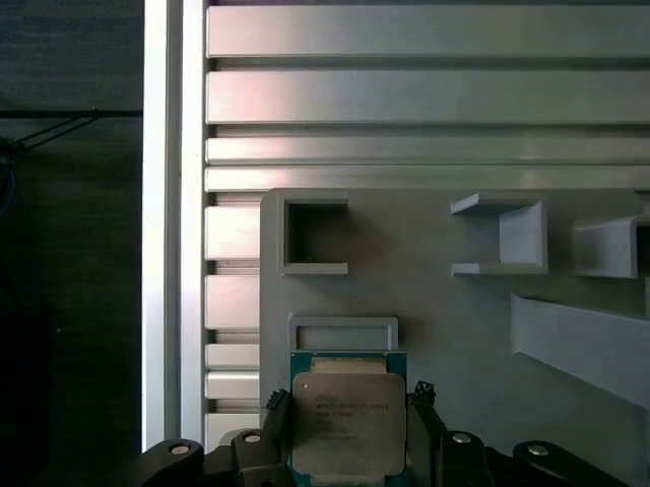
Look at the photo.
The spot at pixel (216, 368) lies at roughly 23.3 centimeters from the camera.
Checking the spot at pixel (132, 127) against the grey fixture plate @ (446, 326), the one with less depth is the grey fixture plate @ (446, 326).
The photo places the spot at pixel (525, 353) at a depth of 21.4 centimeters.
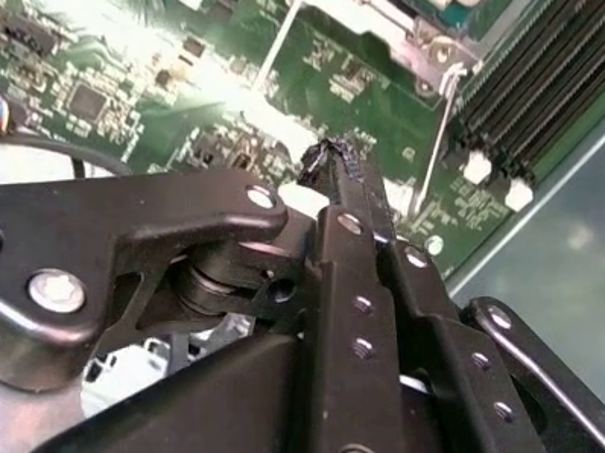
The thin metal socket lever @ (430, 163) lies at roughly 23.4 centimeters from the camera.
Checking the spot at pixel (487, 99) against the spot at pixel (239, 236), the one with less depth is the spot at pixel (239, 236).
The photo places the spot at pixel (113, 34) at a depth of 20.9 centimeters.
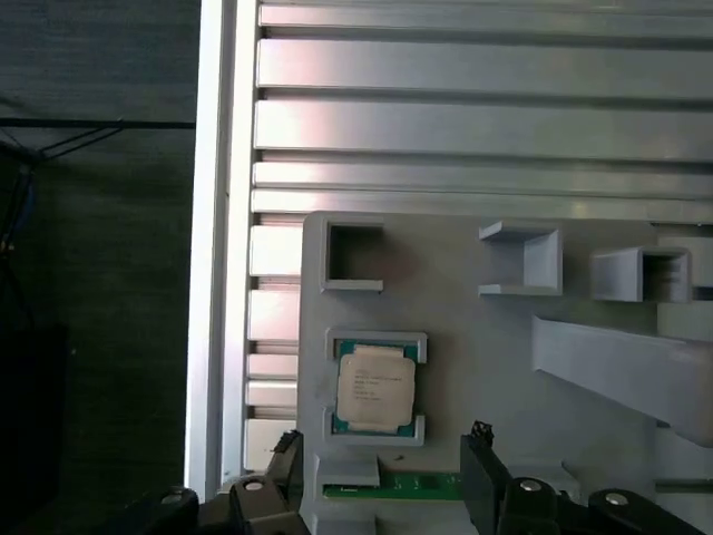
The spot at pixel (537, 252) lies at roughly 24.9 centimeters from the camera.
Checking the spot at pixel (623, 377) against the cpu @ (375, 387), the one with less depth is the spot at pixel (623, 377).
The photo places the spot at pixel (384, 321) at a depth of 26.6 centimeters.
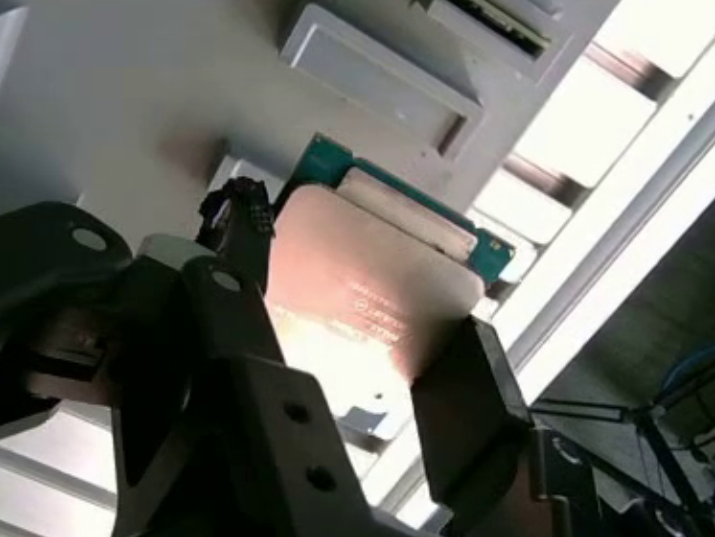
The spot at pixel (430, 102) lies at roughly 21.8 centimeters from the camera.
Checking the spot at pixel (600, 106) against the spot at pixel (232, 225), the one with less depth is the spot at pixel (232, 225).
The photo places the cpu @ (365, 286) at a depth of 14.9 centimeters.
